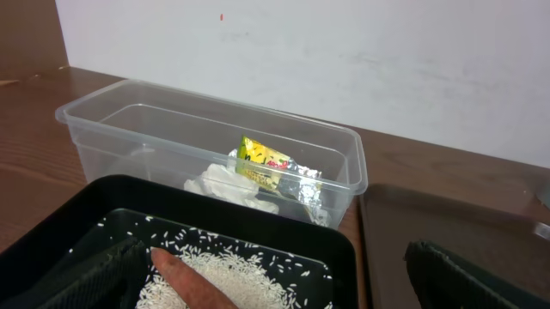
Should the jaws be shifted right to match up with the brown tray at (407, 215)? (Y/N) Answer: Y
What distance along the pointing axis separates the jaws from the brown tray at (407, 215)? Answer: About 235 mm.
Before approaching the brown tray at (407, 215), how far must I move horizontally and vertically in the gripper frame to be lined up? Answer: Right by 179 mm, down by 171 mm.
